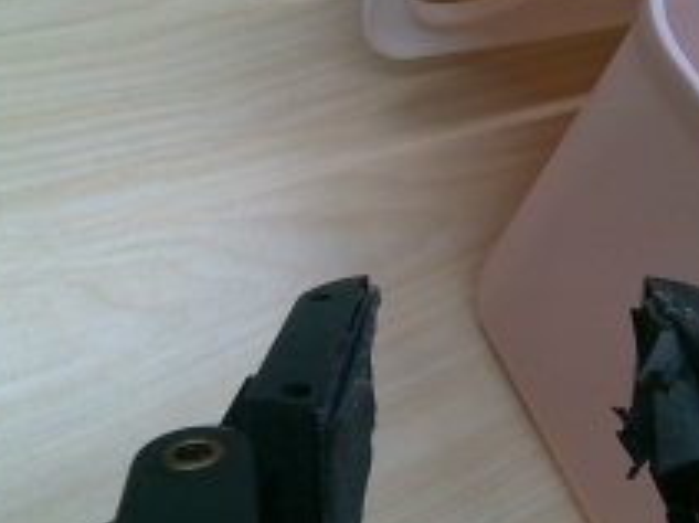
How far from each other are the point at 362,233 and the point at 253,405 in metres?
0.174

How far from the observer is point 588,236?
169 millimetres

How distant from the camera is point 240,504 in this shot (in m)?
0.065

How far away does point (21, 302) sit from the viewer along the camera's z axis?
0.218m

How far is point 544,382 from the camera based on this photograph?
20.6cm

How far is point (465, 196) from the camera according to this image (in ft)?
0.862

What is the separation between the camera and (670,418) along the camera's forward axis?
0.080 metres

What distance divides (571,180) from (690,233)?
0.129 feet

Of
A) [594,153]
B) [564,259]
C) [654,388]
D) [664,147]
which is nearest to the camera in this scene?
[654,388]

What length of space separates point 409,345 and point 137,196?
99 mm

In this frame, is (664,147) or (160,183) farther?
(160,183)

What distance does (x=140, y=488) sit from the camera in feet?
0.223

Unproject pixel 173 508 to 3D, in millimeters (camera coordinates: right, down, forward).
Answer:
(-15, 22, 65)

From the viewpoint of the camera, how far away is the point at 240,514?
64 millimetres

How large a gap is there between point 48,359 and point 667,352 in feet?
0.575

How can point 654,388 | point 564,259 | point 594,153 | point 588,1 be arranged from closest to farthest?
point 654,388, point 594,153, point 564,259, point 588,1

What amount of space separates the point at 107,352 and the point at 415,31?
0.148 metres

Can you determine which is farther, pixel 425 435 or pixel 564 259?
pixel 425 435

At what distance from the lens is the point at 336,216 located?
0.817 feet

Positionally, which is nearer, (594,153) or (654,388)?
(654,388)

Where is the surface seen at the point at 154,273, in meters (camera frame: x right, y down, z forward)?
(-0.058, 0.004, 0.228)

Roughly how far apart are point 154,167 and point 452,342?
113mm

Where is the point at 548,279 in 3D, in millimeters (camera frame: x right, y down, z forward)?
(54, 5, 190)
